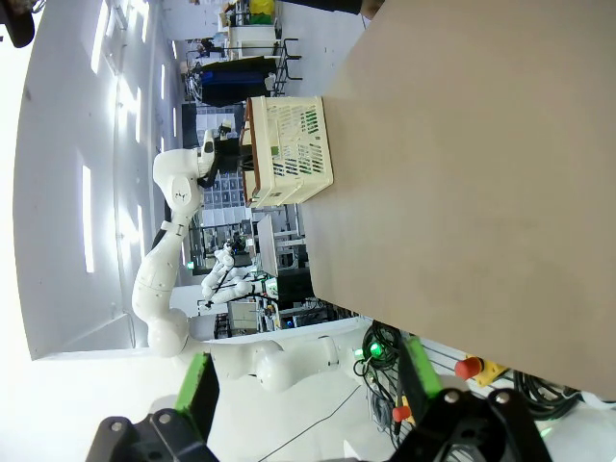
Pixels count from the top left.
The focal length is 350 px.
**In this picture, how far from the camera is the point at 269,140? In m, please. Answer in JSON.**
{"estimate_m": 0.87}

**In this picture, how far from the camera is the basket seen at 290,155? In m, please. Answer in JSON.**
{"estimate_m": 0.88}

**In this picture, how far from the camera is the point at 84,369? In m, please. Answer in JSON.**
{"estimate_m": 1.60}

